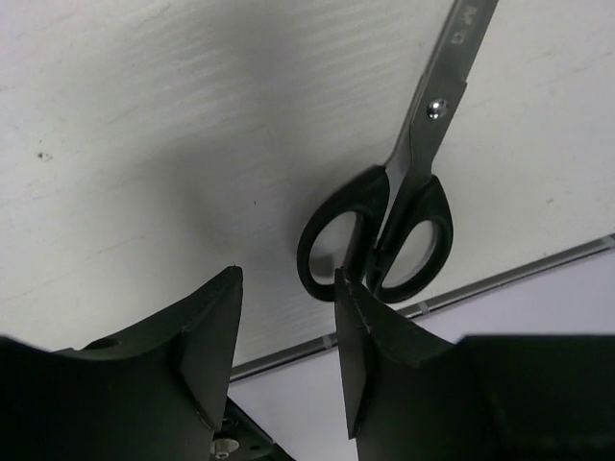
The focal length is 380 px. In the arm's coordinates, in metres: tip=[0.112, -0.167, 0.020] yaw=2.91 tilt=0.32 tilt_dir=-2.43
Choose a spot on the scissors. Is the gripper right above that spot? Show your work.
Scissors: at (405, 181)
Where the gripper would land: (282, 259)
Offset right in the image ≈ 0.046 m
Offset up in the image ≈ 0.036 m
Image right, in the arm's axes = (cos(yaw), sin(yaw)) = (cos(2.91), sin(2.91)) = (-0.973, 0.230)
Image up, in the arm's axes = (-sin(yaw), cos(yaw)) = (-0.230, -0.973)
Move = offset right * image right + offset up * image up = 0.046 * (-0.973, 0.230) + 0.036 * (-0.230, -0.973) = (-0.053, -0.024) m
New position = tip + move = (0.112, -0.167) + (-0.053, -0.024) = (0.059, -0.191) m
Length of the move = sqrt((-0.053)^2 + (-0.024)^2) = 0.058 m
Lined up (within 0.02 m)? 0.058 >= 0.02, so no
